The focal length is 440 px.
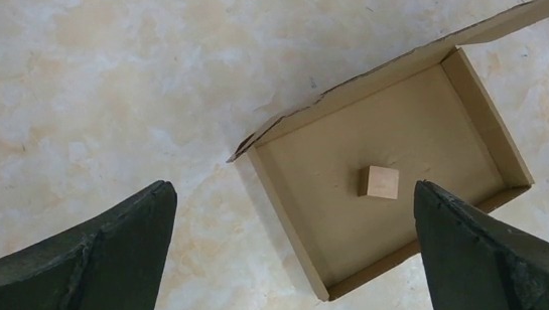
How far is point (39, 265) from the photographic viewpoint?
0.081 metres

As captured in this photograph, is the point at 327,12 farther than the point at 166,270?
Yes

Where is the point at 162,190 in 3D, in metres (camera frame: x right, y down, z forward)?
(-0.035, 0.011, 0.139)

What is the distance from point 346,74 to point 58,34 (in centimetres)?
24.4

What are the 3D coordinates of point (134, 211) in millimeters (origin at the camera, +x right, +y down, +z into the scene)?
(-37, 15, 116)

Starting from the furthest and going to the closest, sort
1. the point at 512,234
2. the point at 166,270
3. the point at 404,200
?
the point at 404,200, the point at 166,270, the point at 512,234

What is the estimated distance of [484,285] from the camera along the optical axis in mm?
93

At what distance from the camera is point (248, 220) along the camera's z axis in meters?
0.355

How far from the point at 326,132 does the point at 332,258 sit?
10.4cm

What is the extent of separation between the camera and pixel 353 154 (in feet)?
1.212

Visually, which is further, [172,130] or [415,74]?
[415,74]

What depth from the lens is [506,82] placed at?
0.395 meters

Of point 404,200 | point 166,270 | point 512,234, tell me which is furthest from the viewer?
point 404,200

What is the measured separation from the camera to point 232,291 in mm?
347

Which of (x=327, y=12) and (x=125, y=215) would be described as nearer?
(x=125, y=215)

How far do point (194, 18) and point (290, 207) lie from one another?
0.181 meters

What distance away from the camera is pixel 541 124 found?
392mm

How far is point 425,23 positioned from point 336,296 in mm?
256

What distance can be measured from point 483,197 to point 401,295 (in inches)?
4.39

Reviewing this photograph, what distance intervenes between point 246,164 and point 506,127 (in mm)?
220

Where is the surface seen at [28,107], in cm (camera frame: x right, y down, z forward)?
(-19.5, -3.8, 35.1)

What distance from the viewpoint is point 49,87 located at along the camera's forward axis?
1.165ft

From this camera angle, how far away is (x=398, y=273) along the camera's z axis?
0.361m
